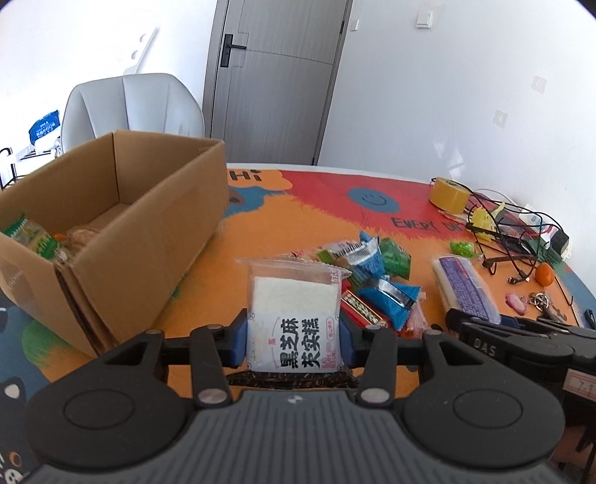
The cardboard box near (123,223) vs pixel (434,147), which is nearer the lens?
Answer: The cardboard box near (123,223)
What's the z-distance of pixel (136,295) from the camera?
Answer: ~14.1 cm
Depth estimate for pixel (512,266), please.
Answer: ~36.4 cm
What's the distance to pixel (291,10) from the camera position?
Answer: ~126.4 cm
